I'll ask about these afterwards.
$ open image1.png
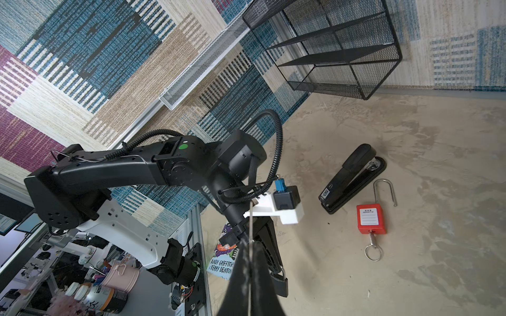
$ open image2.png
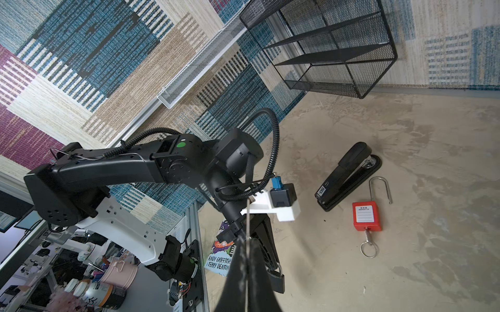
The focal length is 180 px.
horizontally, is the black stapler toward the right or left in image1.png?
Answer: right
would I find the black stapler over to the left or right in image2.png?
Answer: right
